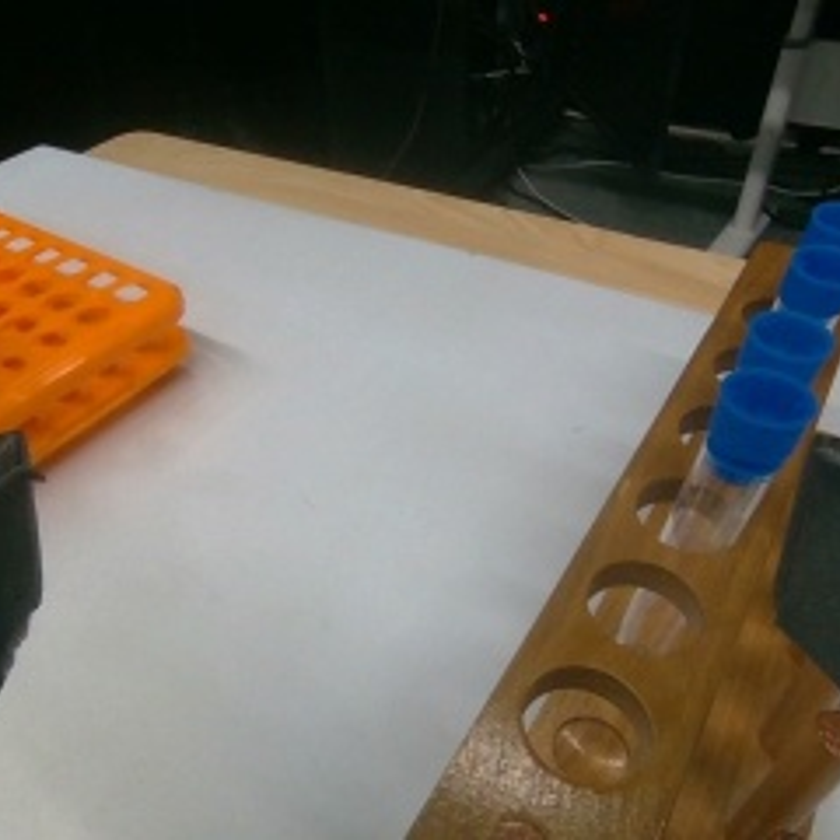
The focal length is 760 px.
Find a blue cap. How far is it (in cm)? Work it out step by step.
Position in the image: (764, 411)
Endpoints: (728, 480), (780, 377)
Apparent size = sqrt((780 - 728)**2 + (480 - 377)**2) = 115 px
Actual size ~ 2.2 cm
Distance from the camera = focal length * actual size / apparent size = 760 * 2.2 / 115 = 14.5 cm
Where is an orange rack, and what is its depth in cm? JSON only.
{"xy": [64, 316], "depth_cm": 33.1}
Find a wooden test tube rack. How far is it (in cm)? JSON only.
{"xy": [614, 750], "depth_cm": 20.2}
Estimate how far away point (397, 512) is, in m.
0.292
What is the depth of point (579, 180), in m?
1.883
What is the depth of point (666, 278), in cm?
43.6
